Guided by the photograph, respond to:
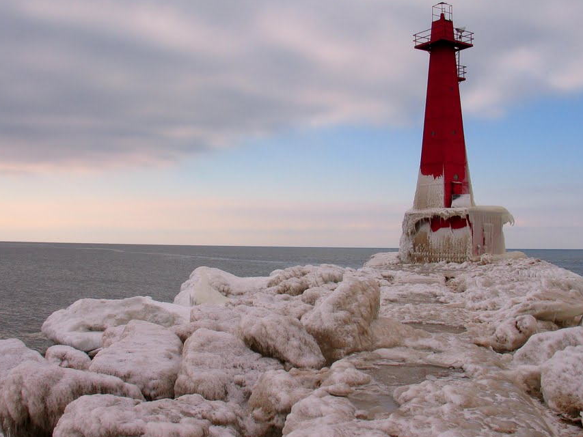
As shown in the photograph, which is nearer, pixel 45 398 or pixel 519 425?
pixel 519 425

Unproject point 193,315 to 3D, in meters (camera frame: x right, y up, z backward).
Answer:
(-1.49, -1.47, -7.85)

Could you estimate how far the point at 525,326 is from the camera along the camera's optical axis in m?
7.10

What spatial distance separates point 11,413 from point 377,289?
16.4 ft

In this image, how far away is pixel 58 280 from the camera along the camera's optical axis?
38.3m

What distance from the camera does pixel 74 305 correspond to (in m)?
13.3

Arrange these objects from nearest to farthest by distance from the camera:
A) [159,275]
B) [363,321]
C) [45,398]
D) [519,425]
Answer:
1. [519,425]
2. [45,398]
3. [363,321]
4. [159,275]

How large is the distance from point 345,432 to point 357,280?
150 inches

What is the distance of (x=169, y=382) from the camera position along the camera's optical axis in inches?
227

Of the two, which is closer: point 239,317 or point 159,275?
point 239,317

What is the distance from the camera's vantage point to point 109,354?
6.10m

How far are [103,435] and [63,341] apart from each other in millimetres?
8123

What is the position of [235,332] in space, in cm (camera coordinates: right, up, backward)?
(-75, -152, -688)

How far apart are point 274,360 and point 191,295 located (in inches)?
282

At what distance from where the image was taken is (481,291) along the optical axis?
1113 centimetres

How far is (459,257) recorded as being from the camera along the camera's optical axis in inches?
768

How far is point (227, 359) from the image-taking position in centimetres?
599

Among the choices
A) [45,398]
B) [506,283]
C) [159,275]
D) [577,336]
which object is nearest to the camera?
[45,398]

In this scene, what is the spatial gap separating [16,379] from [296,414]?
292 cm

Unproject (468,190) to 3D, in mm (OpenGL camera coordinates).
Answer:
(7351, 1172, -21154)

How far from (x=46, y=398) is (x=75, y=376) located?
0.31m

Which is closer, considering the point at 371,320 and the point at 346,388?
the point at 346,388

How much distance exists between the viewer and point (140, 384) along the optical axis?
5.60 meters
